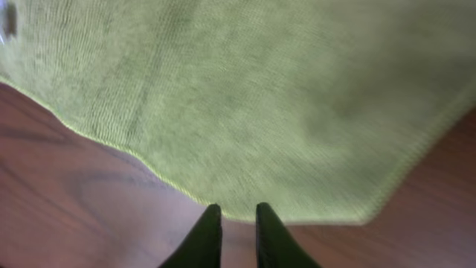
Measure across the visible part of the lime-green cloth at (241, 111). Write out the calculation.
Physical span ≈ 26.4 cm
Edges: (52, 111), (465, 111)
Apparent span = 465 − 52 = 413 px
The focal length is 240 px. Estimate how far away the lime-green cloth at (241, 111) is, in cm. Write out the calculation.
Distance = focal length × physical span / apparent span = 240 × 26.4 / 413 = 15.3 cm
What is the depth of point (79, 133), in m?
0.182
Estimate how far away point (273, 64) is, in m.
0.136
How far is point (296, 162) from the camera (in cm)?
15.2
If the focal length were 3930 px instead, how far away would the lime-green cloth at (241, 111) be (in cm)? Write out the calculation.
Distance = focal length × physical span / apparent span = 3930 × 26.4 / 413 = 251.2 cm
